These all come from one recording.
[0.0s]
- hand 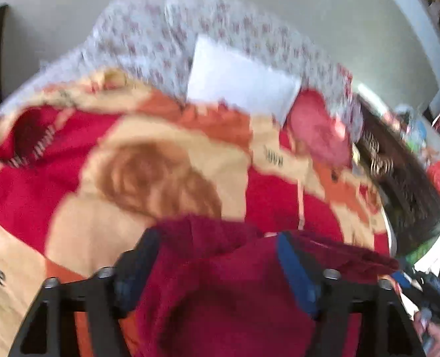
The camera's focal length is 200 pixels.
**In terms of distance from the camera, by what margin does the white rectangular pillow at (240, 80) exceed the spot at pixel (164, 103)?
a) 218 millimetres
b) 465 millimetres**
a

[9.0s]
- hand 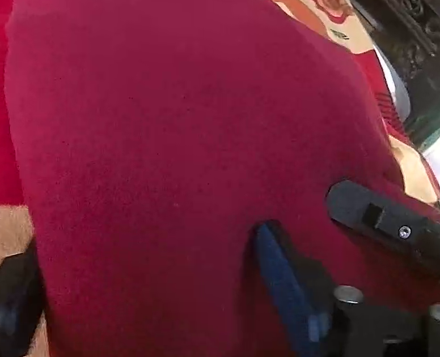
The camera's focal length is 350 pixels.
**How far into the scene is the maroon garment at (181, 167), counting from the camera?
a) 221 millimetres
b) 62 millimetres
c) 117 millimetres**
c

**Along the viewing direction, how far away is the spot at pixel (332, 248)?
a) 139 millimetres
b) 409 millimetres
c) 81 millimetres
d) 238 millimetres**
a

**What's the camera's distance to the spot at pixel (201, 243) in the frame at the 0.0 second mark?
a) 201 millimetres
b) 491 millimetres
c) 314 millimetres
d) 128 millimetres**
a

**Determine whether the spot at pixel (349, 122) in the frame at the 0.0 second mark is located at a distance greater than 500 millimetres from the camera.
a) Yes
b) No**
a

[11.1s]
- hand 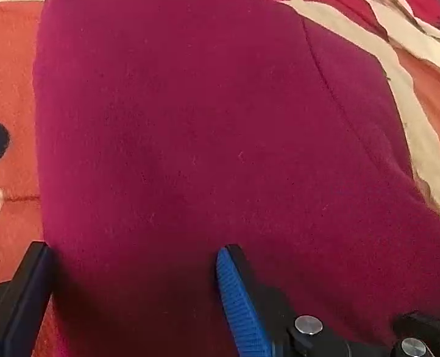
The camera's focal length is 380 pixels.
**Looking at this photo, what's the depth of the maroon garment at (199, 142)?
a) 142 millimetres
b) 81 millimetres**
a

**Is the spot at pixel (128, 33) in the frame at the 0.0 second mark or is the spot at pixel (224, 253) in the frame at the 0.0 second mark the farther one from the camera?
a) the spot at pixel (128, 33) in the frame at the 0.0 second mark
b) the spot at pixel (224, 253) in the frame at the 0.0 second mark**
a

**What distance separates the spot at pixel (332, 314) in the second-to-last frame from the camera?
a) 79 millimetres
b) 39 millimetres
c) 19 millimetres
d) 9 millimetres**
a

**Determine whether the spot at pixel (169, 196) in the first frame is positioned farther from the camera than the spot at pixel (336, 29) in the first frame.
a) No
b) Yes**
a

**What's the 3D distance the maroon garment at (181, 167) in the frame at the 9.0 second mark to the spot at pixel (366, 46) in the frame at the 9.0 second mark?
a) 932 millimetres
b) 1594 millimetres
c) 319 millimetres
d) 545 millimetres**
d

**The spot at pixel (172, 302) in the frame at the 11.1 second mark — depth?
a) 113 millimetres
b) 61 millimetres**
a

